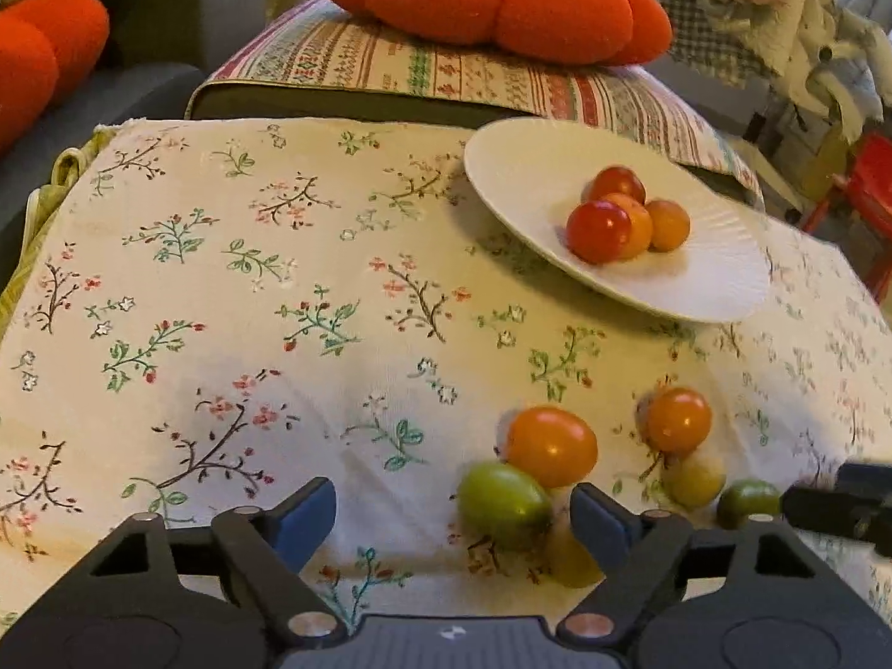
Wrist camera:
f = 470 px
Poking the orange at pixel (671, 222) so it drifts away from the green fruit at pixel (502, 504): right or left side, as the camera sees it?
Left.
Would the orange at pixel (671, 222) need a longer hook than the green fruit at pixel (502, 504) to pull it in to the camera?
Yes.
If this photo were rotated 90 degrees clockwise, would the green fruit at pixel (502, 504) be above or below the orange at pixel (671, 222)?
Above.
If the green fruit at pixel (502, 504) were put where the orange at pixel (671, 222) is and the orange at pixel (671, 222) where the green fruit at pixel (502, 504) is, would the orange at pixel (671, 222) be moving away from the camera?
No.
Rotating the picture 90 degrees counterclockwise, which would sit farther left, the green fruit at pixel (502, 504) or the orange at pixel (671, 222)?
The orange.
